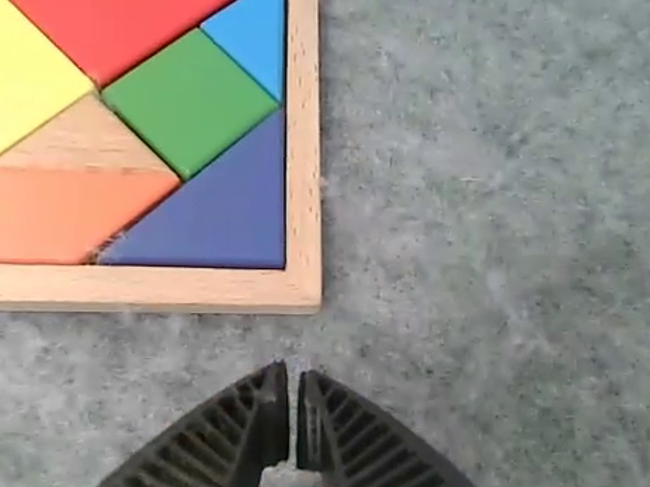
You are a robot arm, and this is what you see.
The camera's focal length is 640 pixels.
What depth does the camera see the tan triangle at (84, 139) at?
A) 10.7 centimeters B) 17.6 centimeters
B)
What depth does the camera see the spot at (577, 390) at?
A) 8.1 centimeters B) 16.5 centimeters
B)
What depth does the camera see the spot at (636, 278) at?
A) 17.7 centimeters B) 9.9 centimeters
A)
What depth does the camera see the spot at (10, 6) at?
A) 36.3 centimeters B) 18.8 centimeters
B)
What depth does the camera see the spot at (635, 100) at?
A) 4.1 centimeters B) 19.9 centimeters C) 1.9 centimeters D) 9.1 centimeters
B)
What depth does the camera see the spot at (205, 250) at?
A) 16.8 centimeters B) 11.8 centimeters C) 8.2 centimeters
A)
